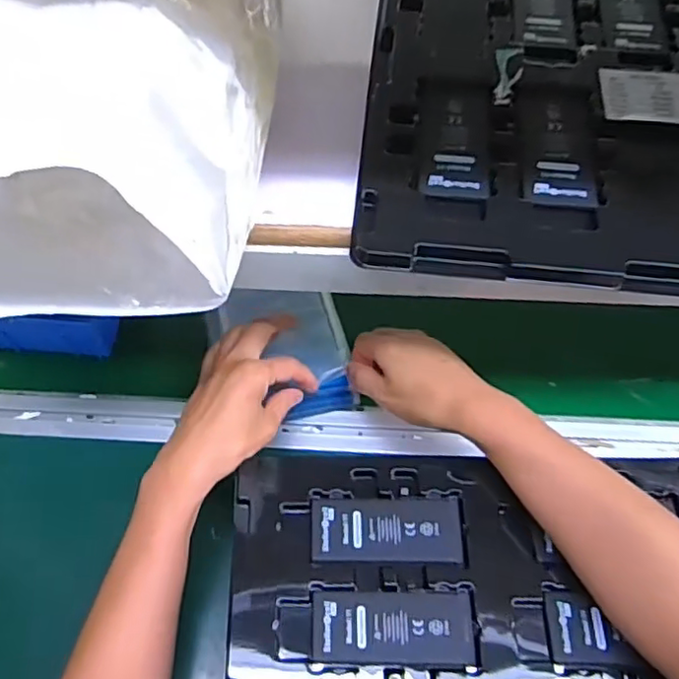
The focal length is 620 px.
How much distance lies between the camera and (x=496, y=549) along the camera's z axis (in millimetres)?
412

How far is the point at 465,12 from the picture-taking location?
48.2cm

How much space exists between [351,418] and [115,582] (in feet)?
0.836

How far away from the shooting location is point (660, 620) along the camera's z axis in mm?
353

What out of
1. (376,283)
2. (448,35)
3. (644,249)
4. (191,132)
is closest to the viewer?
(191,132)

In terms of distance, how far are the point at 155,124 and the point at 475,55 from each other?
271 mm

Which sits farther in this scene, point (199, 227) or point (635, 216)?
point (635, 216)

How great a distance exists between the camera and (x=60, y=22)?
25.6 centimetres

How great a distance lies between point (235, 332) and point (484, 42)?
0.270 m

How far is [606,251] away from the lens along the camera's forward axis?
0.357m

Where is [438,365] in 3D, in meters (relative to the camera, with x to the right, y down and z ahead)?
(0.071, 0.020, 0.458)

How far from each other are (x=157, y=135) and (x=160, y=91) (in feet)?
0.057

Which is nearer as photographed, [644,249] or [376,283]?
[644,249]

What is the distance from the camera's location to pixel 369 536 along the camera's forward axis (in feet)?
1.359

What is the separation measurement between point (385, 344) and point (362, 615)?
7.81 inches

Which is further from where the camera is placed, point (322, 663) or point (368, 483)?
point (368, 483)

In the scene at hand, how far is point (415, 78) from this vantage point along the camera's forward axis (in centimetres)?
43.3

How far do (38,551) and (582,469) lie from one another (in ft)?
1.992

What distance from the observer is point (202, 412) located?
43.1cm

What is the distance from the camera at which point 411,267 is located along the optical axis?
0.361 metres

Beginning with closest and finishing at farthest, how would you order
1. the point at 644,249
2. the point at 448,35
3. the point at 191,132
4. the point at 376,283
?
the point at 191,132, the point at 644,249, the point at 376,283, the point at 448,35

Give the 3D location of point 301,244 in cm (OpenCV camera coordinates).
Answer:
(-2.4, -5.6, 38.1)

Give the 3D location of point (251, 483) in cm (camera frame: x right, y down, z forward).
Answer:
(-8.0, 13.1, 55.5)
